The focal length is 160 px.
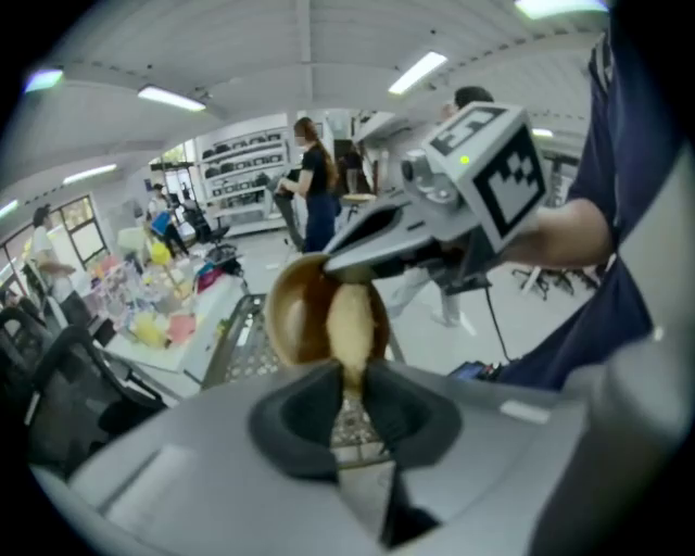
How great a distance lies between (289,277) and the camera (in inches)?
5.01

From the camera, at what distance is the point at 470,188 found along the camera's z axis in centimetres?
6.7

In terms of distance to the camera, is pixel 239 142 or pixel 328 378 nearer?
pixel 328 378

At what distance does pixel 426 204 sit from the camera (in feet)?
0.368

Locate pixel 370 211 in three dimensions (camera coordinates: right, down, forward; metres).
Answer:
(0.021, -0.064, 0.151)

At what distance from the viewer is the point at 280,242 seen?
266.2cm

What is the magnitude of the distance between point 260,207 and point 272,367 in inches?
130.90

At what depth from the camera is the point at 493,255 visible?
96 millimetres

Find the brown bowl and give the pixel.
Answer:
(292, 315)

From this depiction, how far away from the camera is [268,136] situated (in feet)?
7.469

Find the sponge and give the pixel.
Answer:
[350, 324]

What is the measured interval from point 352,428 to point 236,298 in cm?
64.4

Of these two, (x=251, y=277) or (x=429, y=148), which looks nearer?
(x=429, y=148)

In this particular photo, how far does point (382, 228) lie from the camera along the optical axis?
154mm

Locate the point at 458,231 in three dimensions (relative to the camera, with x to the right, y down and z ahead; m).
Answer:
(0.067, -0.028, 0.087)

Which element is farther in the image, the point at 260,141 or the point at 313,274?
the point at 260,141

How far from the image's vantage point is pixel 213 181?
240.2cm

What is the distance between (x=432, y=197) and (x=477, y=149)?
4.4cm

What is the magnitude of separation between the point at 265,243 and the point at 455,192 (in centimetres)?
302.8
